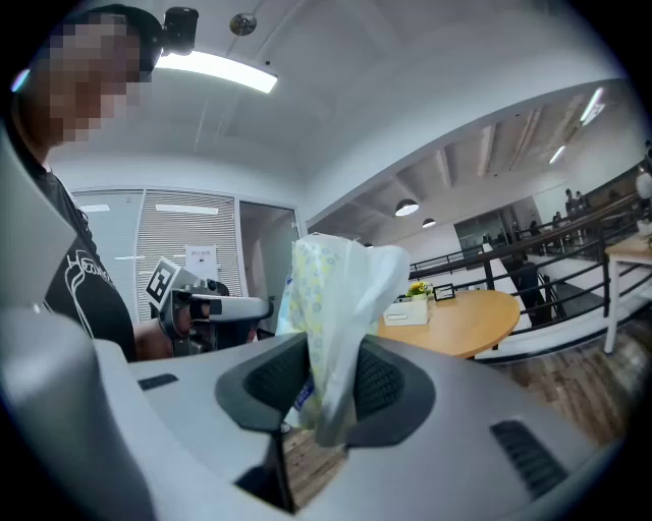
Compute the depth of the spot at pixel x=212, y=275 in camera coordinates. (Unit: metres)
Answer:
About 1.28 m.
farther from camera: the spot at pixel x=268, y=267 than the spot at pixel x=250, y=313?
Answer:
Yes.
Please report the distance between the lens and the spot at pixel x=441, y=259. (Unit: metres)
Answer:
About 4.98 m.
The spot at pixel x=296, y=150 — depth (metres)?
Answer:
About 2.38 m.
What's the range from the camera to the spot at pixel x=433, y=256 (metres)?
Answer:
About 5.21 m.
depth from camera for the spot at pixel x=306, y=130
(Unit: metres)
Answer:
About 2.02 m.
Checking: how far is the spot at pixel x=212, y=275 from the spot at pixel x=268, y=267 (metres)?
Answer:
About 1.24 m.
